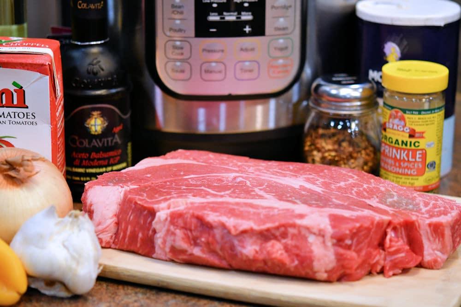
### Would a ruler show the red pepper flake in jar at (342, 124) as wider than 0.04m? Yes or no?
yes

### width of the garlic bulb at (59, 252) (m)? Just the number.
0.059

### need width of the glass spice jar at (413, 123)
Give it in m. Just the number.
0.051

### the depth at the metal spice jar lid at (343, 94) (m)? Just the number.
0.875

